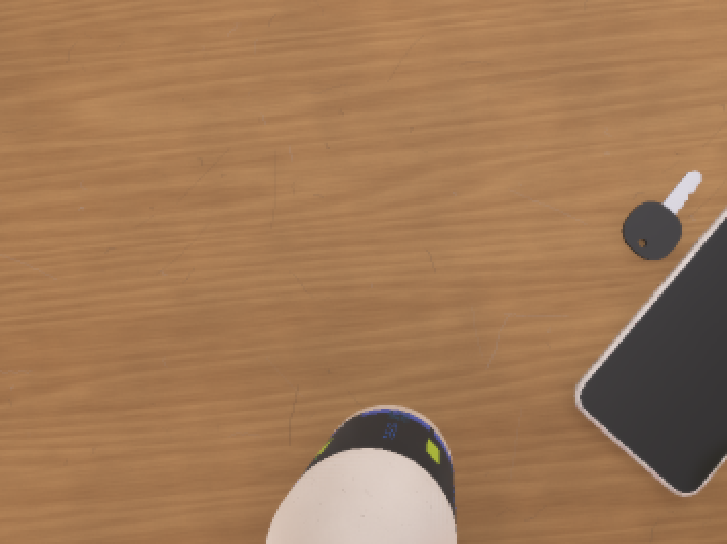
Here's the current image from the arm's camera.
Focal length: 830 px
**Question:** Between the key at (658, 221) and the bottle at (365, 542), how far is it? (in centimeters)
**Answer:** about 22.2 centimeters

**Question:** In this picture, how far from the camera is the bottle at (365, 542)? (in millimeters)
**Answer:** about 244 millimeters

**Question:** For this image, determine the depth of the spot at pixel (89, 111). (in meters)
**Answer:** about 0.415 meters

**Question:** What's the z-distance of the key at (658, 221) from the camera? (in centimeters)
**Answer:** about 38.3 centimeters

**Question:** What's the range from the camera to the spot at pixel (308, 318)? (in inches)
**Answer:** about 15.9 inches

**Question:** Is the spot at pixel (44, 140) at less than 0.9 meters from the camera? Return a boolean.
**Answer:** true

